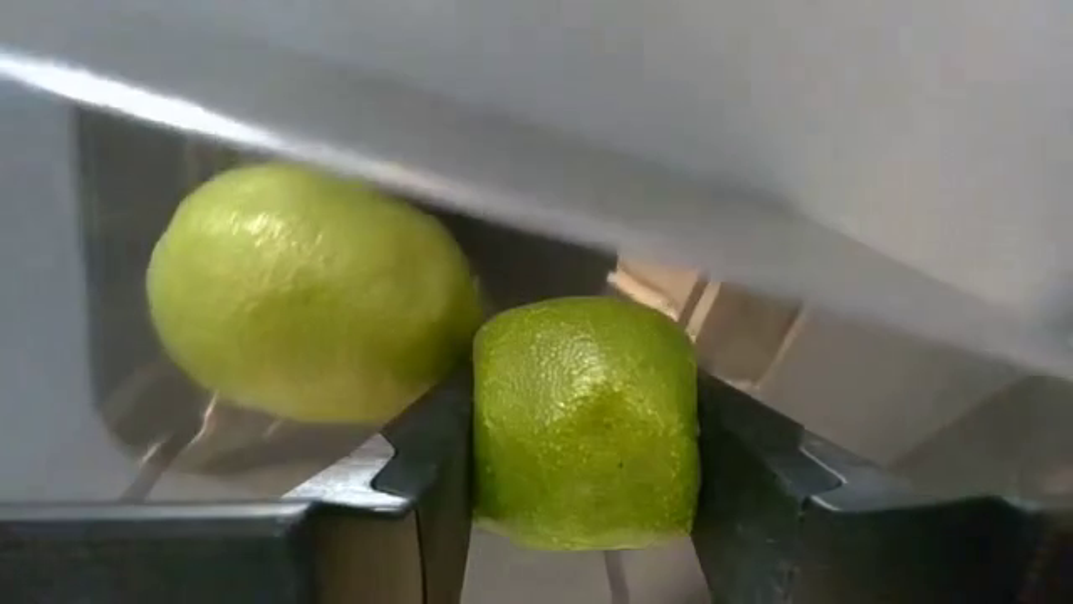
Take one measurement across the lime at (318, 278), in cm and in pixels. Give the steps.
Physical size ~ 4.7 cm
Opposite edges: (278, 415), (347, 180)
Size in the image = sqrt((347 - 278)**2 + (415 - 180)**2) = 245 px
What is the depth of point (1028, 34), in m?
0.12
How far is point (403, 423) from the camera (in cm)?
7.7
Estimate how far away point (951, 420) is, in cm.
17.7
